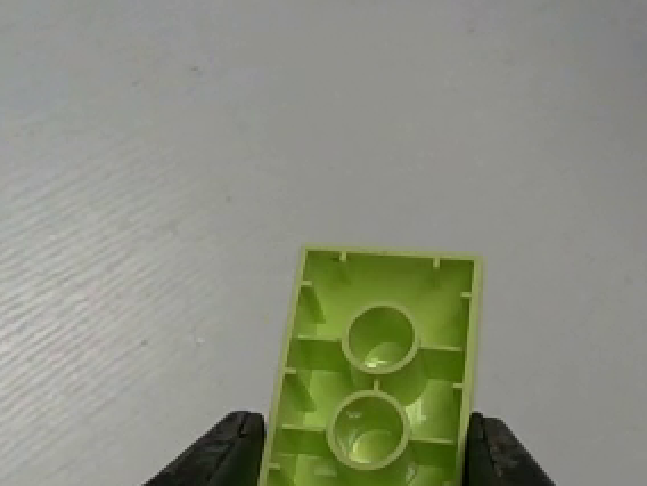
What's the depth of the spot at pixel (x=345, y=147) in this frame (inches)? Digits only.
14.7

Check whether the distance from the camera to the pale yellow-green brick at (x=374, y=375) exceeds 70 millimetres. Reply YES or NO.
YES

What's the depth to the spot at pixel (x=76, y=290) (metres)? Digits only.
0.322

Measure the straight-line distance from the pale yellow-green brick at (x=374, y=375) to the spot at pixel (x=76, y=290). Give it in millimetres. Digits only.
205

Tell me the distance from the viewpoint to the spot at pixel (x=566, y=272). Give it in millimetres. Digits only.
386

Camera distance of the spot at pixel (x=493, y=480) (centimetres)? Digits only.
10.8

